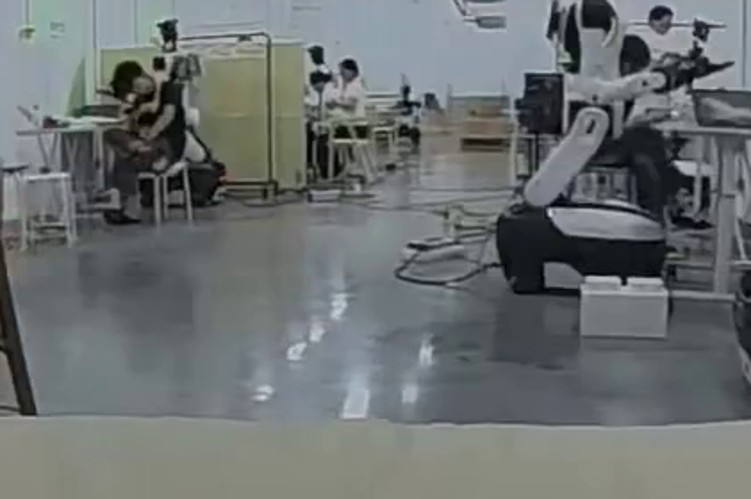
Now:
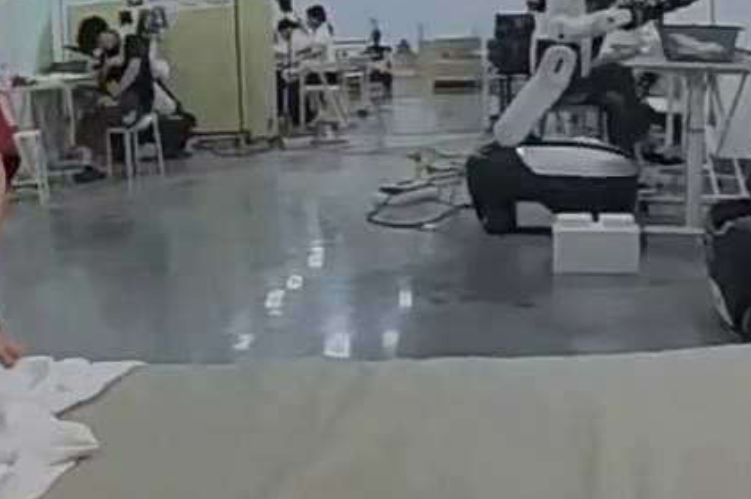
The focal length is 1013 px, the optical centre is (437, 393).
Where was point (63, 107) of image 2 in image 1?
[93, 151]
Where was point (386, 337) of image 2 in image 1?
[406, 394]
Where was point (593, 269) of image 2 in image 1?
[621, 333]
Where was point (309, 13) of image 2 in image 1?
[341, 66]
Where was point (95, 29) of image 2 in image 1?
[129, 74]
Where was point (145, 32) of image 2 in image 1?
[178, 79]
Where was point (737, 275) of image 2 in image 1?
out of view
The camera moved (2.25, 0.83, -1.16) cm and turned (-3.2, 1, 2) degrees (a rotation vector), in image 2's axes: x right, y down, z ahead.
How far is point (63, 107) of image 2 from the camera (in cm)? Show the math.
Match in image 1: (93, 151)
Lens distortion: too large to triangulate
Depth ≈ 641.0 cm
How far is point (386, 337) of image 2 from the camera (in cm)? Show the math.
Match in image 1: (406, 394)
Lens distortion: small
Corrected for the turn = (406, 394) rotated by (3.2, -1, -2) degrees = (387, 339)
Disparity in y = 339 - 337 = 2 px, too small to triangulate
Depth ≈ 294.6 cm
